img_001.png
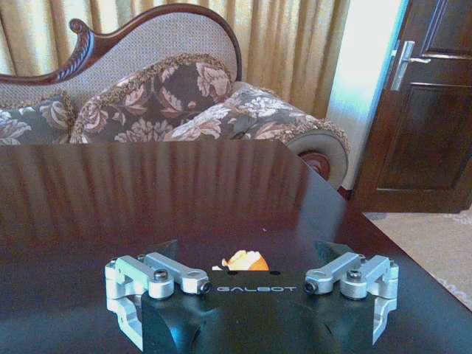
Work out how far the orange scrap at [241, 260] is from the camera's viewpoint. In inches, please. 9.2
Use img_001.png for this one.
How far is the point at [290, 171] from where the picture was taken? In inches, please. 17.0
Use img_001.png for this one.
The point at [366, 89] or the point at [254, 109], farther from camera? point at [366, 89]
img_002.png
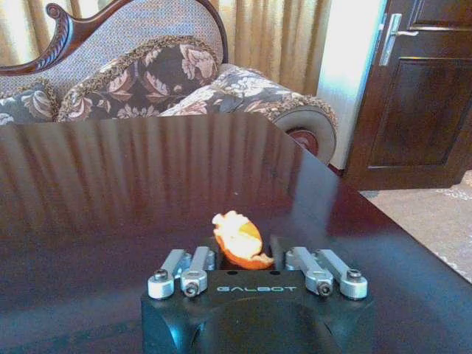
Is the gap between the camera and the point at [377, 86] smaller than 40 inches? No.
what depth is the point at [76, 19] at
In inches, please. 52.6
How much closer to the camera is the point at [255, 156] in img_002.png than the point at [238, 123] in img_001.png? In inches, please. 27.3
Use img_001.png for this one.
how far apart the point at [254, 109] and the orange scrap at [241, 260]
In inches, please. 39.5
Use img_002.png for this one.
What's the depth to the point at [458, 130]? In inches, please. 67.7
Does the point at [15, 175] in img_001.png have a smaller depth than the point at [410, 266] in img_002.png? No.
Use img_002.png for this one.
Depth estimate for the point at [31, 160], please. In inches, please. 13.0
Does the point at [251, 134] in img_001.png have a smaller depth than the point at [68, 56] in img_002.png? Yes.
